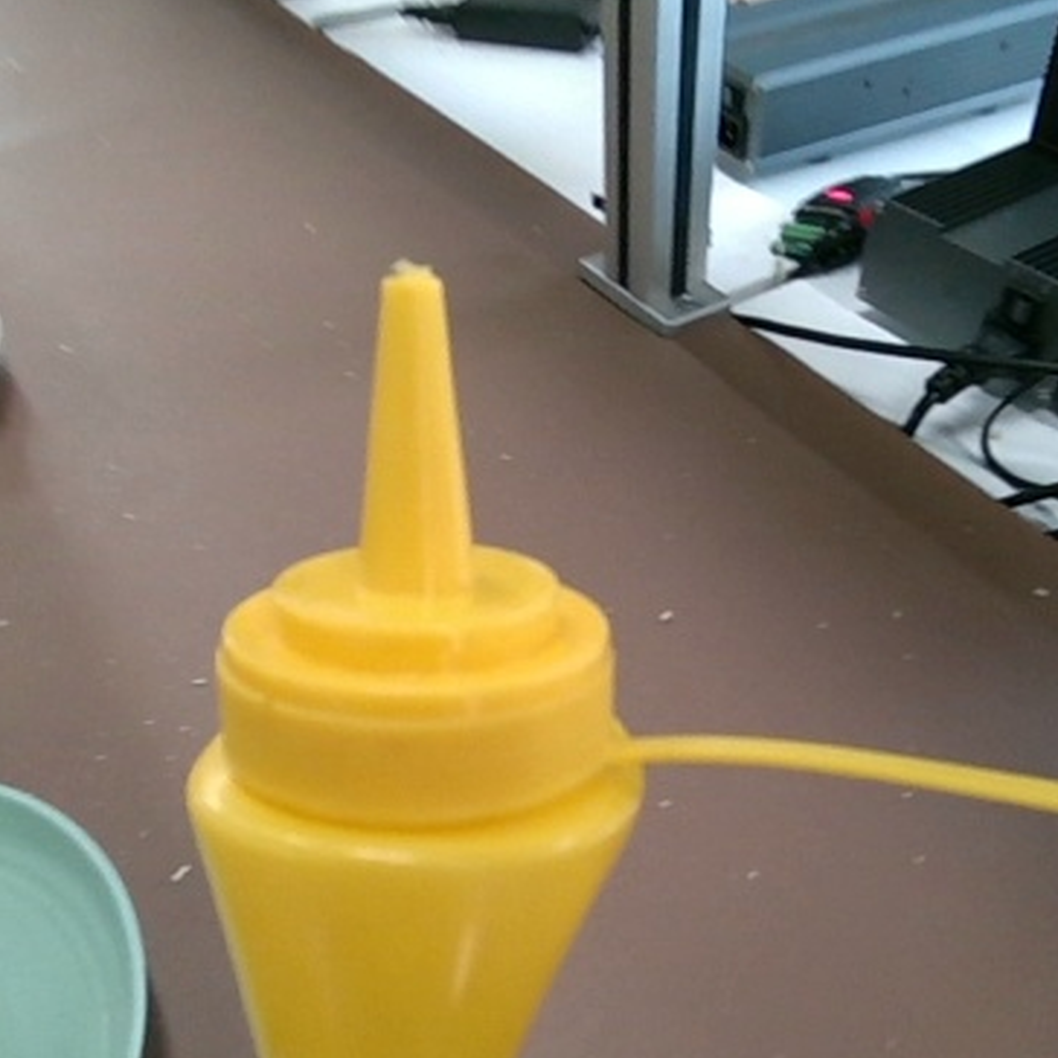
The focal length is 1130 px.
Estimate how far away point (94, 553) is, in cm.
46.5
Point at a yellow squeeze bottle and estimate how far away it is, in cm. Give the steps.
Location: (411, 794)
Edge pixels: (213, 744), (591, 902)
Span in pixels = sqrt((591 - 213)^2 + (902 - 744)^2) = 410 px
True span ≈ 3.7 cm
Depth = focal length * true span / span in pixels = 1130 * 3.7 / 410 = 10.2 cm
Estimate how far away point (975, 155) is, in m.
0.664
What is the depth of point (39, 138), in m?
0.767
